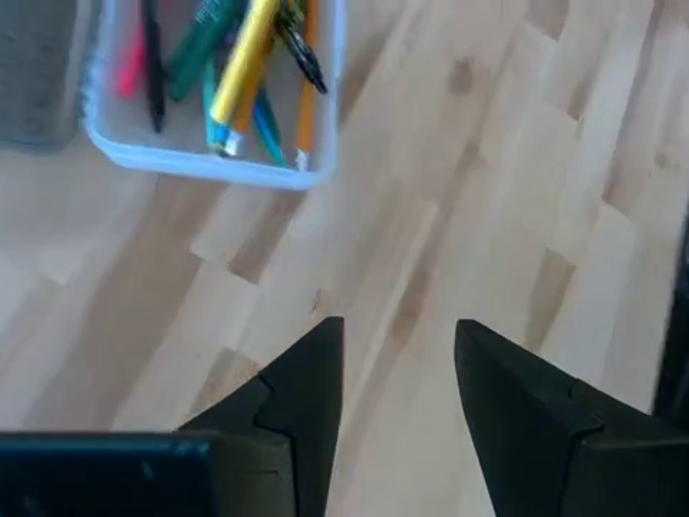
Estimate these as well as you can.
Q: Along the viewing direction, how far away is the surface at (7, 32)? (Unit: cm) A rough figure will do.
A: It's roughly 26 centimeters from the lens.
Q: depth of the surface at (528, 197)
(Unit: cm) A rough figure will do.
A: 36 centimeters.
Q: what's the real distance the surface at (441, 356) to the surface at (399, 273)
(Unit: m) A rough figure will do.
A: Just about 0.06 meters.
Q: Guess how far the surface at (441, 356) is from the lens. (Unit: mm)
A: Maybe 307 millimeters.
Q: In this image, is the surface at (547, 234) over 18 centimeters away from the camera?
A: Yep
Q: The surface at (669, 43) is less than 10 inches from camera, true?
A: Nope
